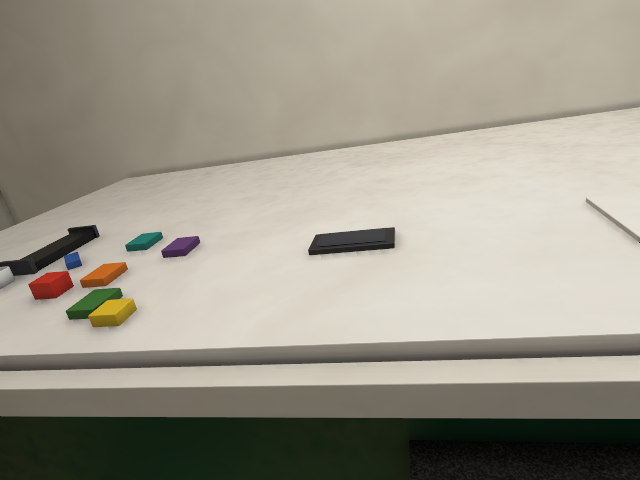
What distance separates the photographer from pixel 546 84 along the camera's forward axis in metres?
1.670

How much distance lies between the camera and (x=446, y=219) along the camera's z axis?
2.810 ft

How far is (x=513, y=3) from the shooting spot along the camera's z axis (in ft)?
5.210

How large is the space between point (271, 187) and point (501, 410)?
41.52 inches

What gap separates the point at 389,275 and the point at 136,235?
750mm

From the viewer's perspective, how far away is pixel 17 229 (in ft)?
4.711

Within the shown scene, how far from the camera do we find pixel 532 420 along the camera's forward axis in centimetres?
61.3

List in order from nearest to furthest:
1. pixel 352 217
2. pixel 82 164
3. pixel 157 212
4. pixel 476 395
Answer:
1. pixel 476 395
2. pixel 352 217
3. pixel 157 212
4. pixel 82 164

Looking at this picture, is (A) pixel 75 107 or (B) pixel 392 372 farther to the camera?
(A) pixel 75 107

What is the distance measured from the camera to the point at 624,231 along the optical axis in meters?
0.677

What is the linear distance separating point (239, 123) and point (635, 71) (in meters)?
1.591

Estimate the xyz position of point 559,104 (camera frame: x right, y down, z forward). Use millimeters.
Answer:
(948, -536, 1688)

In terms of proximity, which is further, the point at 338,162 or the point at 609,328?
the point at 338,162

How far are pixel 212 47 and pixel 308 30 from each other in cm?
42.6

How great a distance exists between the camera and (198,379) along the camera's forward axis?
0.537m

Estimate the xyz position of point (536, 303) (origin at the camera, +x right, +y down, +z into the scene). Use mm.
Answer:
(271, 79, 533)

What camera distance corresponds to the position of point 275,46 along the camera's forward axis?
70.47 inches

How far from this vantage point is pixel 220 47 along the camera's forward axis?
1.830 m

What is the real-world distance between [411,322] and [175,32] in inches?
70.75

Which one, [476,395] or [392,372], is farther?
[392,372]

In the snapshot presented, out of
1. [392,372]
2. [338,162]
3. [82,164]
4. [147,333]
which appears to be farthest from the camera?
[82,164]

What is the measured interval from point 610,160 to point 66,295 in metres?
1.254

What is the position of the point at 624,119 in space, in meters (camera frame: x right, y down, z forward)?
(1.040, -0.412, 1.458)
